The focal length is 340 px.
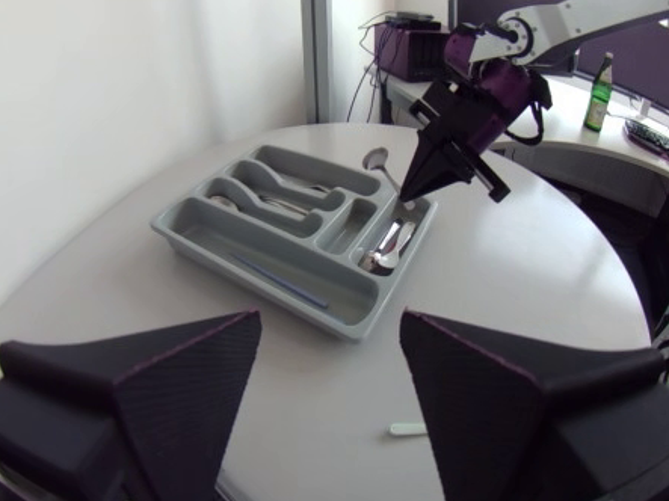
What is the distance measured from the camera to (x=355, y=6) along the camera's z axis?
1.251 meters

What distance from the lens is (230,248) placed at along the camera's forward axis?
0.502m

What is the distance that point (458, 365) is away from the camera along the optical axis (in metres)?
0.069

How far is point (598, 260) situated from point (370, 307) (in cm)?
41.3

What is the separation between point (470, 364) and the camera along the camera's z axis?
6.4 centimetres

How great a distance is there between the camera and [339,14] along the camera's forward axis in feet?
3.776

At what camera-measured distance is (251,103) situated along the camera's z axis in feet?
3.048

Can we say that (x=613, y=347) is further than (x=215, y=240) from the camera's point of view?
No

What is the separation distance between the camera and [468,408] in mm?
64

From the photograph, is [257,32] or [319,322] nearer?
[319,322]

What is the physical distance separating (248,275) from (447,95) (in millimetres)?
297

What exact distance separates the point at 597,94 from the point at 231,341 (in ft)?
4.191

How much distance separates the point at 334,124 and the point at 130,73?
51.3 cm

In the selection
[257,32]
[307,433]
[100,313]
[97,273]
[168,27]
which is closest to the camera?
[307,433]

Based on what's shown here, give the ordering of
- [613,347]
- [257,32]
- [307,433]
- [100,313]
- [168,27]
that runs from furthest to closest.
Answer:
[257,32]
[168,27]
[100,313]
[613,347]
[307,433]

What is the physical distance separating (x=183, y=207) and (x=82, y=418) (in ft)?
1.701

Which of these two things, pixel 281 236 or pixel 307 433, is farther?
pixel 281 236

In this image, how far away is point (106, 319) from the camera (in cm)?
40.3

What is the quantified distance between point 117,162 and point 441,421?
75.2cm

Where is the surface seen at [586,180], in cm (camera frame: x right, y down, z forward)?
(154.8, -40.7, 165.3)

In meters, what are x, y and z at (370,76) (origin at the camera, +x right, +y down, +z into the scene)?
(0.161, -0.761, 1.355)

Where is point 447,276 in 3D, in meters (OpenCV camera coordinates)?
(0.156, 0.037, 0.454)

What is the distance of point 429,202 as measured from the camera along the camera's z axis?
0.521 metres
